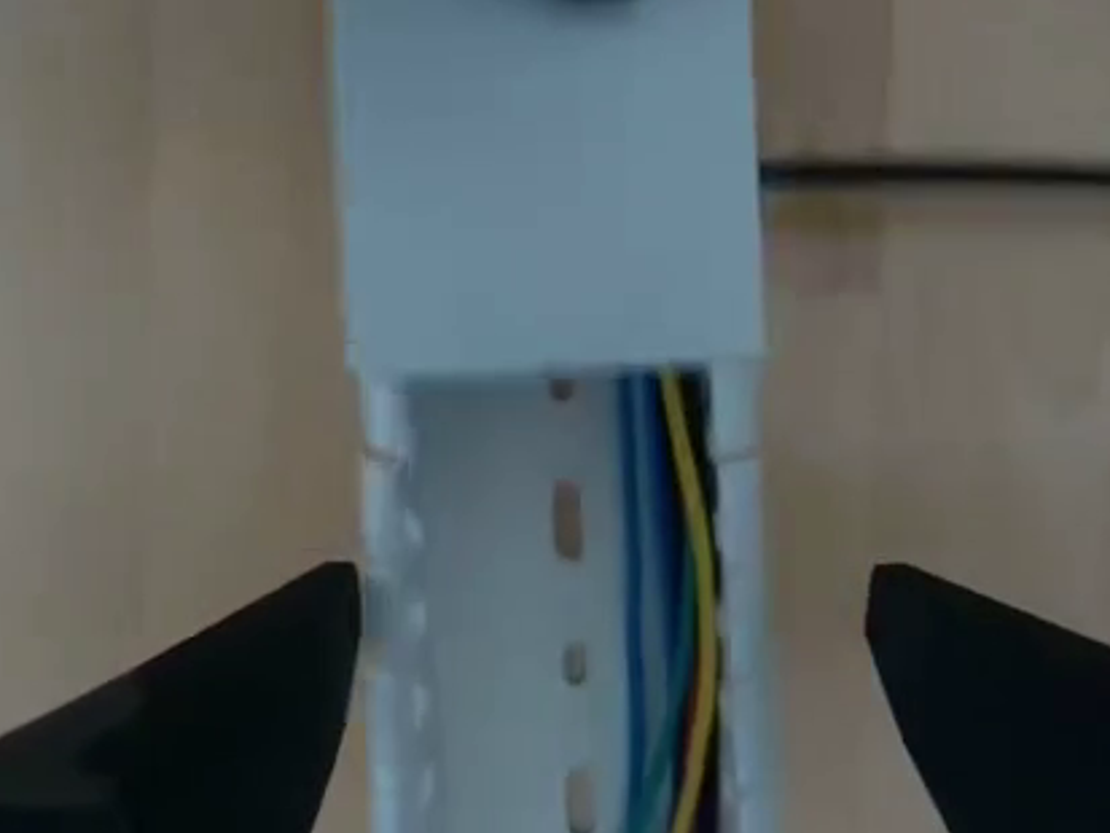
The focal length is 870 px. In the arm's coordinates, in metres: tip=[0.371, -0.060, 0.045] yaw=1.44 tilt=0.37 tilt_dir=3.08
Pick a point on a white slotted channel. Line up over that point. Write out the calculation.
White slotted channel: pixel (506, 595)
Spot straight below the gripper: (614, 566)
Offset right in the picture ≈ -0.016 m
Offset up in the picture ≈ -0.005 m
Picture right, in the arm's axes = (cos(yaw), sin(yaw)) = (cos(1.44), sin(1.44)) = (0.130, 0.991)
Picture up, in the arm's axes = (-sin(yaw), cos(yaw)) = (-0.991, 0.130)
Move = offset right · picture right + offset up · picture up = -0.016 · (0.130, 0.991) + (-0.005) · (-0.991, 0.130) = (0.003, -0.017) m
Target = tip + move = (0.371, -0.060) + (0.003, -0.017) = (0.374, -0.077) m
Distance to move = √(0.003² + (-0.017)²) = 0.017 m
Already lined up (within 0.02 m)? 0.017 < 0.02, so yes
